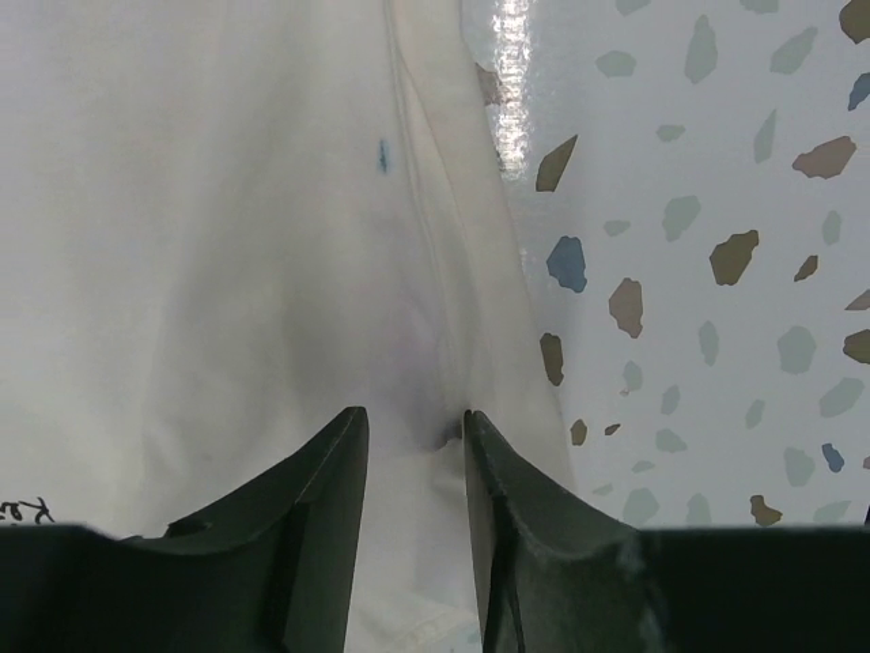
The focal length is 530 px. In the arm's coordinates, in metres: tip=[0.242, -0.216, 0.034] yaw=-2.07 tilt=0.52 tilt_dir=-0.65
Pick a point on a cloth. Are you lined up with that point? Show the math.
Cloth: pixel (258, 241)
Going straight down, the gripper lands at: (411, 388)
Error right in the picture ~ -0.042 m
Error up in the picture ~ 0.046 m
Picture right, in the arm's axes = (cos(yaw), sin(yaw)) = (cos(-2.07), sin(-2.07)) = (-0.479, -0.878)
Picture up, in the arm's axes = (-sin(yaw), cos(yaw)) = (0.878, -0.479)
Move = error right * picture right + error up * picture up = -0.042 * (-0.479, -0.878) + 0.046 * (0.878, -0.479) = (0.061, 0.015) m
New position = tip + move = (0.242, -0.216) + (0.061, 0.015) = (0.303, -0.201) m
Length of the move = sqrt(0.061**2 + 0.015**2) = 0.063 m
Lined up (within 0.02 m)? 0.063 >= 0.02, so no
